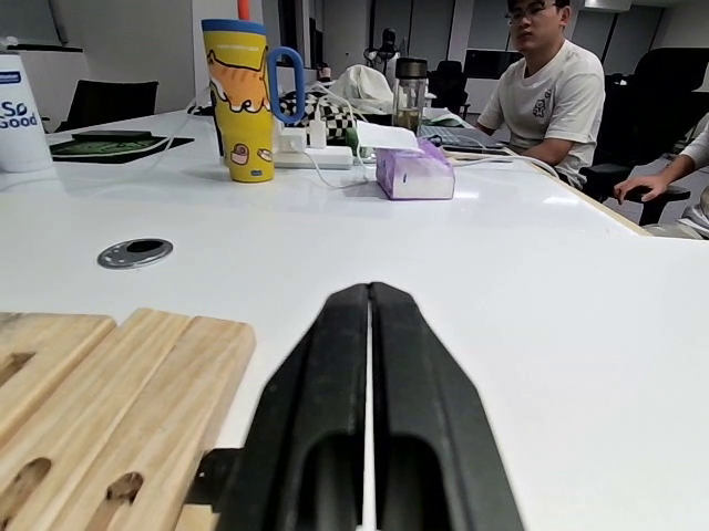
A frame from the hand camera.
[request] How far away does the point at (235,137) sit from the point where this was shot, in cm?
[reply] Roughly 50.0 centimetres.
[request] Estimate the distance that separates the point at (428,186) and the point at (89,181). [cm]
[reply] approx 50.0 centimetres
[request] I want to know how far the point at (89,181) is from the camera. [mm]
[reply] That's 499 millimetres.
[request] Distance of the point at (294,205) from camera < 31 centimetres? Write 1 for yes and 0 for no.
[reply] 0
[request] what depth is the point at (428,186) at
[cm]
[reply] Its depth is about 48.4 centimetres.
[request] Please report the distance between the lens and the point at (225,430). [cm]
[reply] Its depth is about 15.9 centimetres.
